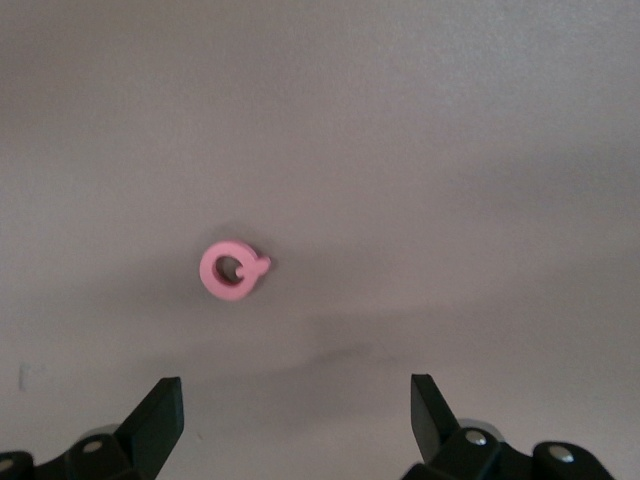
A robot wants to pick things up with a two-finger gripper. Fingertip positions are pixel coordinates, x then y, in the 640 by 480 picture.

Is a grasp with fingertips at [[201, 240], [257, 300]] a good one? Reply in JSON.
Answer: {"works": true}

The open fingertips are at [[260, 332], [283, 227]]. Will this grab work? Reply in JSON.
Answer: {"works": false, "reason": "slips"}

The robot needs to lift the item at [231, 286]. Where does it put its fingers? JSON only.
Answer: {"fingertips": [[201, 230], [265, 303]]}

